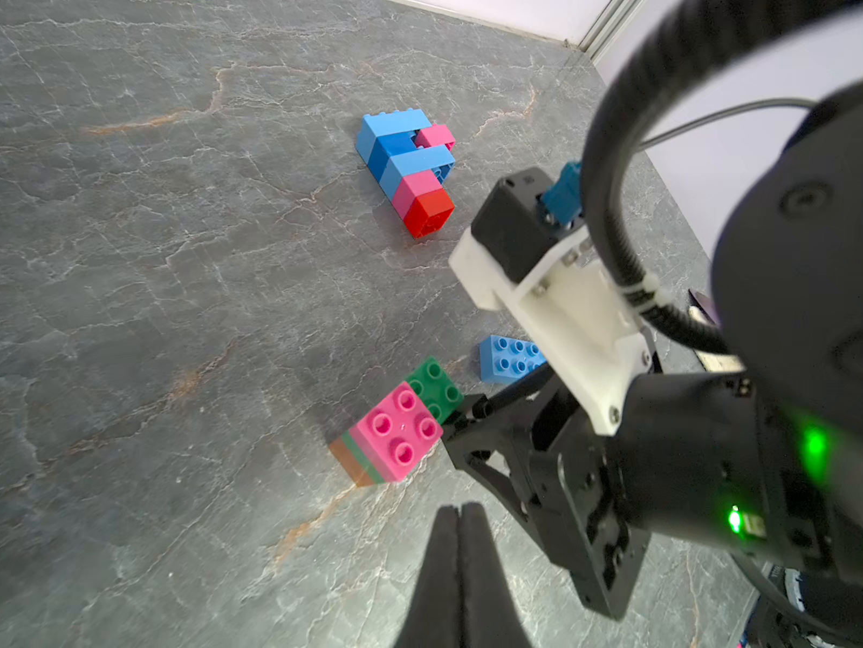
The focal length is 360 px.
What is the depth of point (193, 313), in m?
0.220
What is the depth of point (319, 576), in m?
0.201
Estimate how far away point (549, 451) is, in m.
0.125
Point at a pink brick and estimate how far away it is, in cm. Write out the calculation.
Position in the image: (398, 433)
Edges: (375, 407), (421, 459)
Size in the image = √((421 − 375)² + (459 − 407)²) = 69 px
Actual size ≈ 3.1 cm
Distance = focal length × actual size ÷ size in the image = 360 × 3.1 ÷ 69 = 16.2 cm
